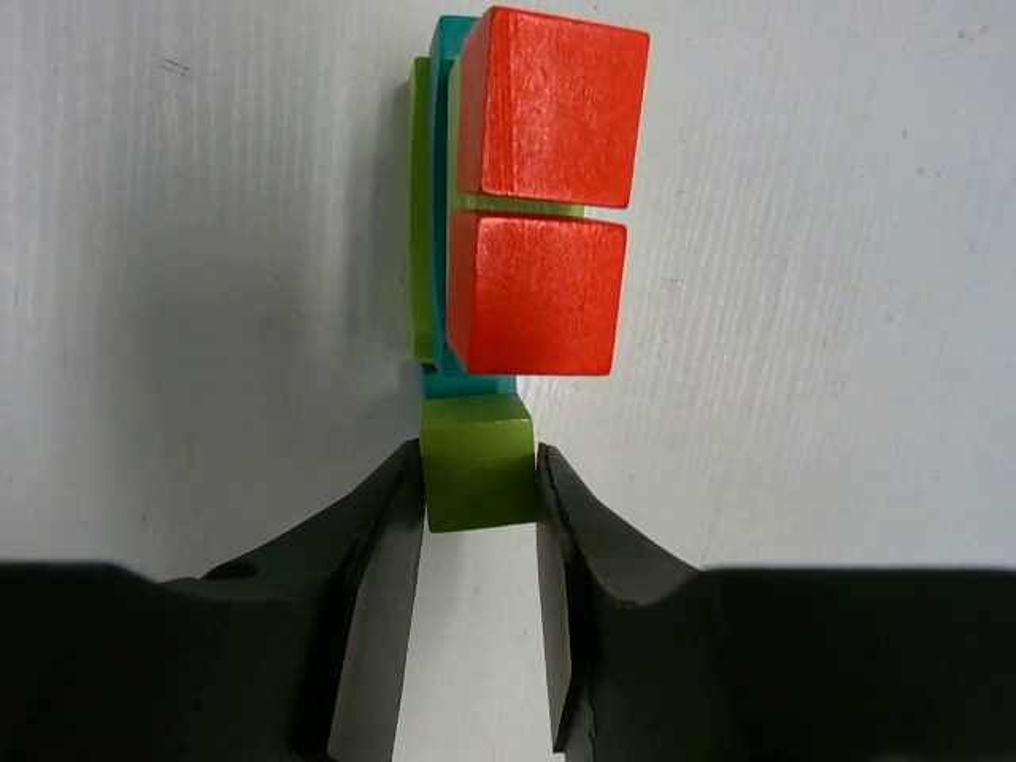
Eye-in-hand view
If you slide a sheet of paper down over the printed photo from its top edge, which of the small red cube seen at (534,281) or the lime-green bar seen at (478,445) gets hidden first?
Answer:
the small red cube
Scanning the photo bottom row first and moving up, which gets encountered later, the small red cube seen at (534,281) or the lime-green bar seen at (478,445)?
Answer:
the small red cube
